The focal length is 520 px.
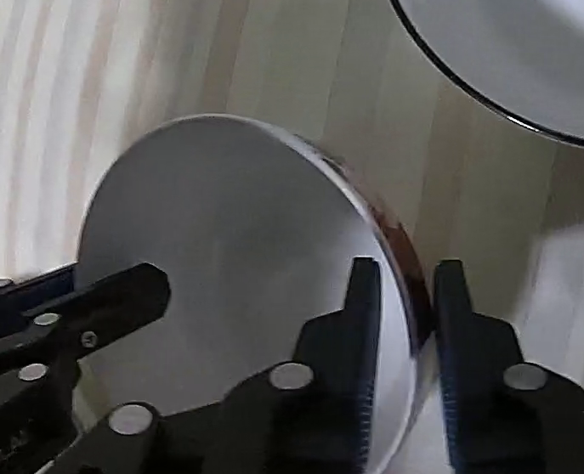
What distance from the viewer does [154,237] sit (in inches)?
6.61

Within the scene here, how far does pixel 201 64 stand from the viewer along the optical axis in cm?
19.8

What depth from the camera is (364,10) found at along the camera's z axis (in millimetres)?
163

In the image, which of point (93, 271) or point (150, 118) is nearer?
point (93, 271)

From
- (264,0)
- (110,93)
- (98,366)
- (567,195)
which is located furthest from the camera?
(110,93)

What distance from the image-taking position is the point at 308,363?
0.090 m

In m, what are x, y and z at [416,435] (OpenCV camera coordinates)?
(0.039, 0.069, 0.167)

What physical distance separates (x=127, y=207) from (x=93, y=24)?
4.91 inches

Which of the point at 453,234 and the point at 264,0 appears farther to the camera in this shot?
the point at 264,0

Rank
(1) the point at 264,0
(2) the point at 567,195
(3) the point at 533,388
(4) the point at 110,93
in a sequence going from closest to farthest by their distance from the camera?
(3) the point at 533,388 → (2) the point at 567,195 → (1) the point at 264,0 → (4) the point at 110,93

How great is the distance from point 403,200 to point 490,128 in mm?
35

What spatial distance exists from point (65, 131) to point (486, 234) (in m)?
0.202

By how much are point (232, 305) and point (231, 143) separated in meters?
0.056

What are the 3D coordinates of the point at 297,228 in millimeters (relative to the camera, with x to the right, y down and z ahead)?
(2, -3, 165)

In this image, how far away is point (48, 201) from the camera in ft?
0.835

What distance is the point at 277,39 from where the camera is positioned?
18.0 centimetres

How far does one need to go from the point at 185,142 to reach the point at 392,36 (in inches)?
2.91

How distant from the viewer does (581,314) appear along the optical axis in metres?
0.138

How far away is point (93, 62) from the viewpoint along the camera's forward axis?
23.1 cm

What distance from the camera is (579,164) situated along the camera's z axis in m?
0.135

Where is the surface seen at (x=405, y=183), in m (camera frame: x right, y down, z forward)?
(0.035, -0.017, 0.162)

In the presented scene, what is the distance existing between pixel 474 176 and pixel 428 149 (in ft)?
0.055

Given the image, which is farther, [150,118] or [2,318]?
[150,118]
